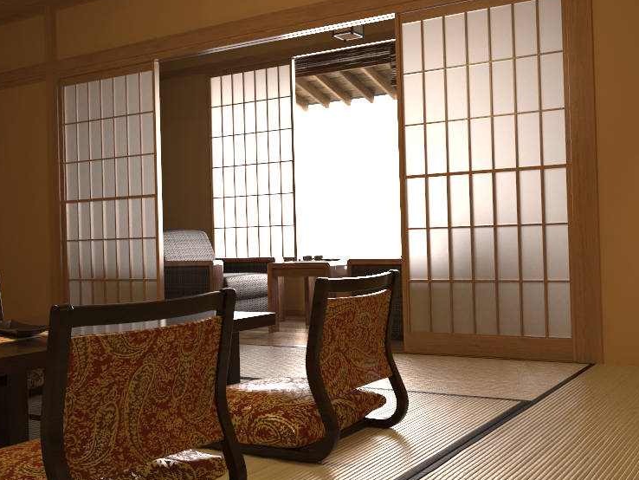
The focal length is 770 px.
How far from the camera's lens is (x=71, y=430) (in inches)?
62.0

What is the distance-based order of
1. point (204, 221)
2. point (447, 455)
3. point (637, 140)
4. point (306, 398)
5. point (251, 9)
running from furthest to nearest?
1. point (204, 221)
2. point (251, 9)
3. point (637, 140)
4. point (306, 398)
5. point (447, 455)

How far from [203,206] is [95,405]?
588 centimetres

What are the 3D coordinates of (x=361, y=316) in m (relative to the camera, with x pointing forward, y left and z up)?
(2.42, -0.13, -0.24)

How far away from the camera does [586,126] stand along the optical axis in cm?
376

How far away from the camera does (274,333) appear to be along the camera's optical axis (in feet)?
18.1

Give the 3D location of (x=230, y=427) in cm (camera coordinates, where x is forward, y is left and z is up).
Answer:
(188, 21, -45)

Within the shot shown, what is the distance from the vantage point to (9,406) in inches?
91.3

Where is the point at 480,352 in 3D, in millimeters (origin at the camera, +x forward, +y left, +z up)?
(4119, -874, -607)

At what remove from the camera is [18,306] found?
6.24 m

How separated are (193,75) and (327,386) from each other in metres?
5.67

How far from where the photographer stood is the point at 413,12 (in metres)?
4.32

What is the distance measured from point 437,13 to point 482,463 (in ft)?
9.21

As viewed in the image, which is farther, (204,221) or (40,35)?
(204,221)

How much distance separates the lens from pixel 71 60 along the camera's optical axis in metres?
5.84

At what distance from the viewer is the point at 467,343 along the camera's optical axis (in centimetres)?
416

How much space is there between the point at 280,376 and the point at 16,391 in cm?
158

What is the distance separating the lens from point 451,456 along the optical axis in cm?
228

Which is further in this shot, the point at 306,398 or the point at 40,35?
the point at 40,35

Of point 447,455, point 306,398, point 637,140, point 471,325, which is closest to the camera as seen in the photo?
point 447,455

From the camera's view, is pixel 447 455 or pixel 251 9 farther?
pixel 251 9

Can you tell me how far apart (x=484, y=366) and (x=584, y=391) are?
2.37 feet

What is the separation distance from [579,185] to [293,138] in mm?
3451
